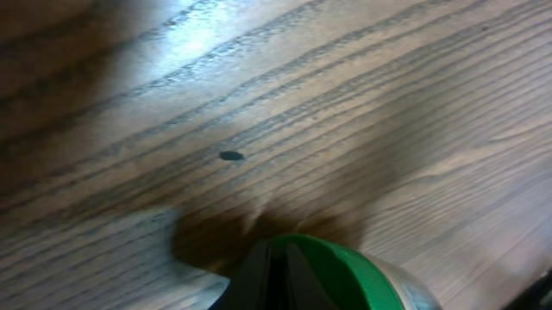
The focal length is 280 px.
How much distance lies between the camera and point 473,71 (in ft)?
0.473

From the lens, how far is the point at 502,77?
16.0 cm

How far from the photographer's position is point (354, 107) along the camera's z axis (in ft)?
0.380

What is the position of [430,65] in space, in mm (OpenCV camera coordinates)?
(70, -42, 127)

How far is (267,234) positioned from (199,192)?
4.0 cm

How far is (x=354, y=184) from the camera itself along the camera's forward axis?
136 mm

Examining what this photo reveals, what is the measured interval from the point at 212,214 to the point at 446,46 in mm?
126

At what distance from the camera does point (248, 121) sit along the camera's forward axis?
9.6 centimetres

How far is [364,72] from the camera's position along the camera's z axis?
0.111 metres

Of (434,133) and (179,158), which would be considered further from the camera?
(434,133)

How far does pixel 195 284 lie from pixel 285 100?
8.3 centimetres

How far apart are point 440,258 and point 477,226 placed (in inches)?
1.79

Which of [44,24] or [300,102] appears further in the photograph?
[300,102]

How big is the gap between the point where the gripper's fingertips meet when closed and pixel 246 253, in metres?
0.030

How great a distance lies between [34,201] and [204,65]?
0.060m

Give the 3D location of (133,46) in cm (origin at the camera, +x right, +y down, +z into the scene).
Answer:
(-3.7, -2.8, 7.2)

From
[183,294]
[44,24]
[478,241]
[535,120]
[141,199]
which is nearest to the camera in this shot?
[44,24]

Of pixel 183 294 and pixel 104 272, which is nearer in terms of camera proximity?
pixel 104 272

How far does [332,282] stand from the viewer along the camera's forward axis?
8.4 cm

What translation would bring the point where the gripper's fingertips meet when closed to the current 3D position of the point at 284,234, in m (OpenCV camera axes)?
(0.004, 0.002, 0.032)

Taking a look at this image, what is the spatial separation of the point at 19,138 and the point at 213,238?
68 millimetres

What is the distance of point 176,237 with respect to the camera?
102 millimetres

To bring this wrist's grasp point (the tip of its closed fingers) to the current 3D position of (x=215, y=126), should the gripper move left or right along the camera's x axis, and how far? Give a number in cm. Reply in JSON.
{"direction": "left", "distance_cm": 1.9}

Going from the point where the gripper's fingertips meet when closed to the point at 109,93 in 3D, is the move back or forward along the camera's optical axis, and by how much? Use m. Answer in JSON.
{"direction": "back", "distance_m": 0.022}

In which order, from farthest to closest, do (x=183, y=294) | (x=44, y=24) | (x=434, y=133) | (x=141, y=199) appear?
(x=434, y=133) → (x=183, y=294) → (x=141, y=199) → (x=44, y=24)

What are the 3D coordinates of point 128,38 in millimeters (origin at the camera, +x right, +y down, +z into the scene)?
(-38, -30, 71)

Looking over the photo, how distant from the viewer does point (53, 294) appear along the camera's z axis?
0.089 m
